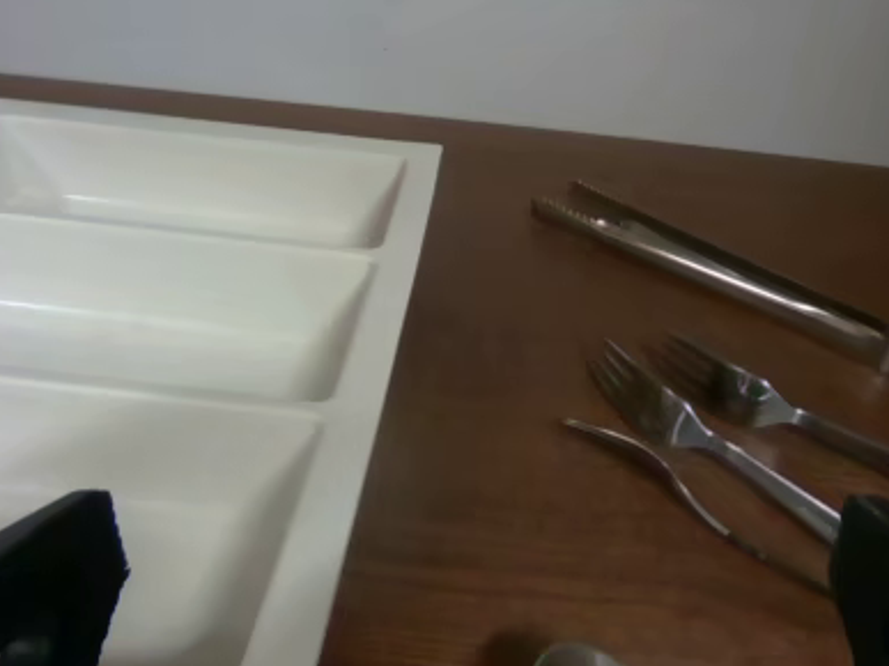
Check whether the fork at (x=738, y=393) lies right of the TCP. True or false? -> True
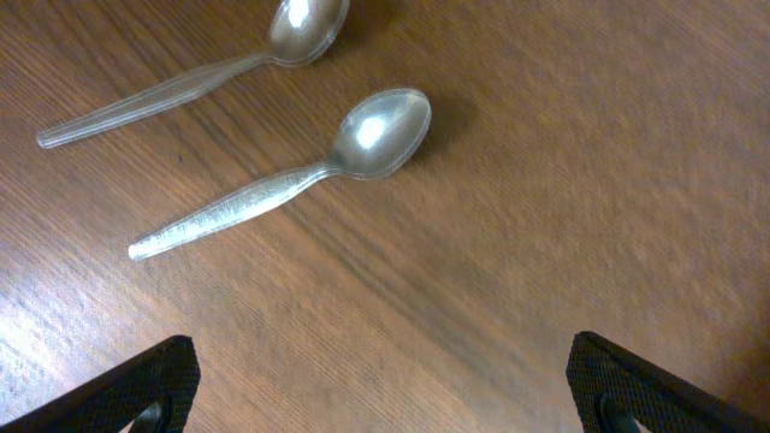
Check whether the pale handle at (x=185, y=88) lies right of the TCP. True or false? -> False
